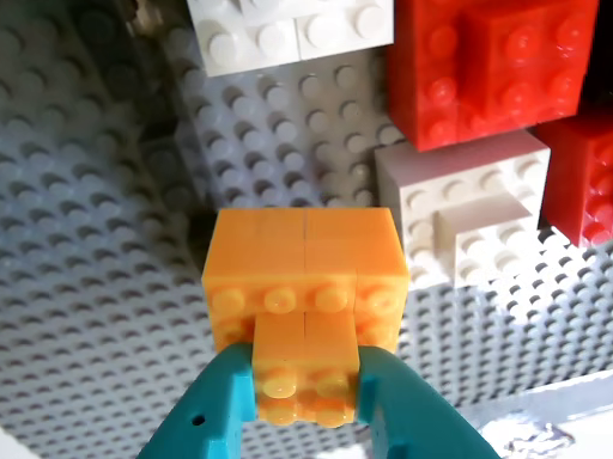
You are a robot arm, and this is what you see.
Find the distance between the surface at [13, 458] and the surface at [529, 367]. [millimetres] Approximately 213 mm
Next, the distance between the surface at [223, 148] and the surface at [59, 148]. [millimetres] Approximately 37 mm
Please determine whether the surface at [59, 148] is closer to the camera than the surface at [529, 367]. Yes
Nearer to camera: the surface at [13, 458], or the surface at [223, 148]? The surface at [223, 148]
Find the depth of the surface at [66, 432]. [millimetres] Approximately 162 mm
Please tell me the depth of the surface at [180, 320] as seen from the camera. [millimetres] Approximately 141 mm
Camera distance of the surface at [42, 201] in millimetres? Approximately 108 mm
